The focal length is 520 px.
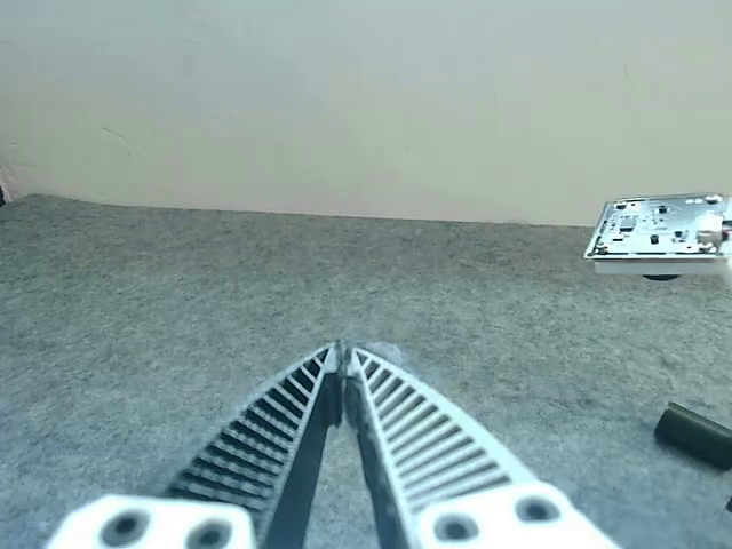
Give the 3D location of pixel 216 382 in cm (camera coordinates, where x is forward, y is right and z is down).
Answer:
(30.7, -8.9, 6.4)

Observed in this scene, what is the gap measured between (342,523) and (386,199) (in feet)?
1.003

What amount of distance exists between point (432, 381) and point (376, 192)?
0.223 meters

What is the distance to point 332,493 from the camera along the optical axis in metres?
0.241

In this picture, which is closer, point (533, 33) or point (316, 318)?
point (316, 318)

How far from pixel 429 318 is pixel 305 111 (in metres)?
0.217

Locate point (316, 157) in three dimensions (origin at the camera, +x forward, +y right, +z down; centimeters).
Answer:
(46.5, -4.5, -10.6)

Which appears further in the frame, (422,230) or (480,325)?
(422,230)

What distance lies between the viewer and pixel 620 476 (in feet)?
0.795

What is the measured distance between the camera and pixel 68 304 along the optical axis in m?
0.382

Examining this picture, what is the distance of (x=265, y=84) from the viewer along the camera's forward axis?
1.438 ft

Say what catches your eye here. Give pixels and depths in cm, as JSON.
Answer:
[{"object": "sleeve", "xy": [691, 435], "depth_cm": 24.9}]

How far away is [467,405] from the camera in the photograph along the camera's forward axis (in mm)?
283

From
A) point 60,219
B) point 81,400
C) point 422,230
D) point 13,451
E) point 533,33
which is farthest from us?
point 60,219

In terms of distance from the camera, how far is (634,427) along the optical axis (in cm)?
26.7

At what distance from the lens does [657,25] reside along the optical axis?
366 millimetres

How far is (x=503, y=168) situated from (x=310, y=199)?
0.584ft

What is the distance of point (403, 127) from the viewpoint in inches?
17.20
